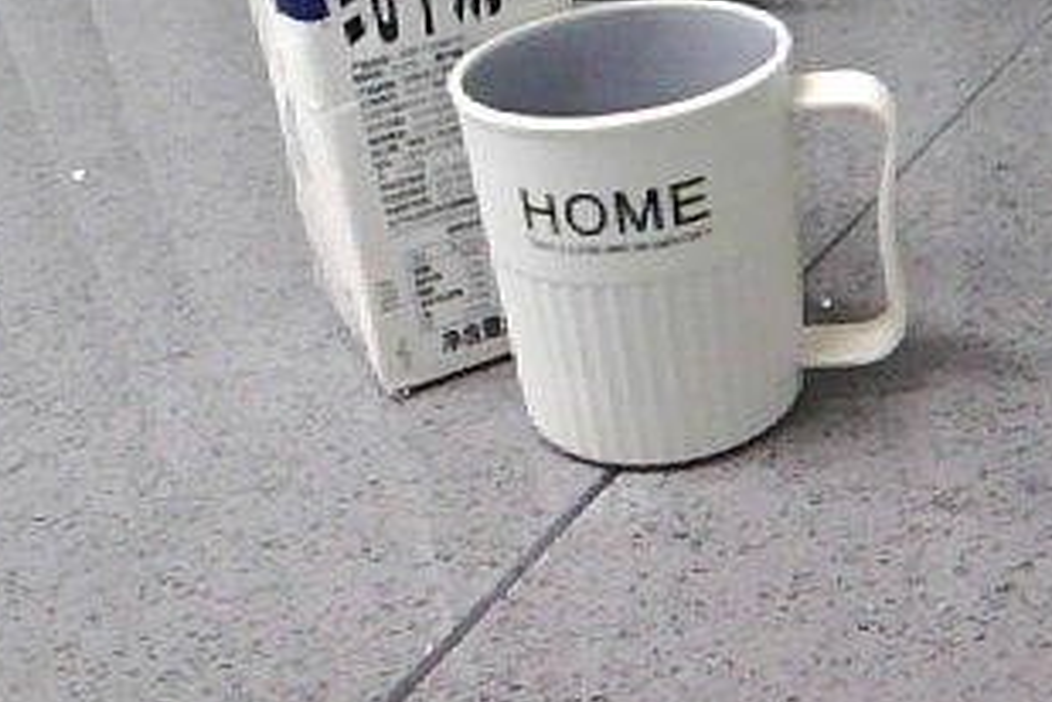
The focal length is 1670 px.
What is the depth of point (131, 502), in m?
0.452
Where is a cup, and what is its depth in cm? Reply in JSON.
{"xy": [624, 124], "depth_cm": 36.6}
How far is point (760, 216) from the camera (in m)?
0.393
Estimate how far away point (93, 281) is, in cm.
57.3
